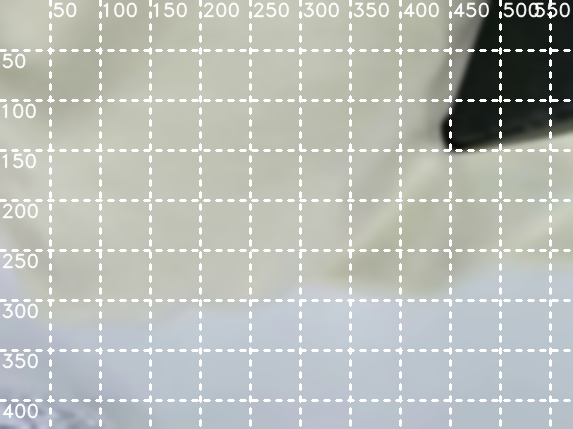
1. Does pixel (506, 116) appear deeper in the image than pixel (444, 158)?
no
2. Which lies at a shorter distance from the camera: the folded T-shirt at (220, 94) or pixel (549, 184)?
It's the folded T-shirt at (220, 94).
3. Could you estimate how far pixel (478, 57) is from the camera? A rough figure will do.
84mm or so.
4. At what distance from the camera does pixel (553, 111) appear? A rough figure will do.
Roughly 77mm from the viewpoint.
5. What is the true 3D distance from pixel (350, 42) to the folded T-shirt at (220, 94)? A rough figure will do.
That's roughly 23mm.
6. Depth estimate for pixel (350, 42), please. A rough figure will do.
I'd estimate 87mm.
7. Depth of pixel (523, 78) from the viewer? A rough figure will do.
Depth: 81mm.
